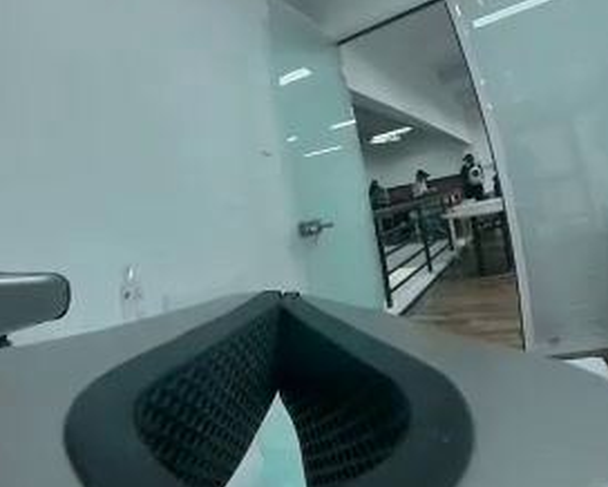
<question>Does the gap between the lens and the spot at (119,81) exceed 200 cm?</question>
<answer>Nope</answer>
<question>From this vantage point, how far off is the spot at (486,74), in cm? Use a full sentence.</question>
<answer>The z-distance from the camera to the spot at (486,74) is 163.5 cm.</answer>
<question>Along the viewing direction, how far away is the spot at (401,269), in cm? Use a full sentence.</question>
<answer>The distance between the lens and the spot at (401,269) is 382.3 cm.</answer>
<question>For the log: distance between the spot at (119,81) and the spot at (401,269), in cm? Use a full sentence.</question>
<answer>The segment joining the spot at (119,81) and the spot at (401,269) has a length of 341.8 cm.</answer>
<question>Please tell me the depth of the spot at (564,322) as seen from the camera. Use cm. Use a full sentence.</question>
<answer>The z-distance from the camera to the spot at (564,322) is 167.8 cm.</answer>
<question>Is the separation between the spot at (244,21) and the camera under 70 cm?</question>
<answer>Nope</answer>
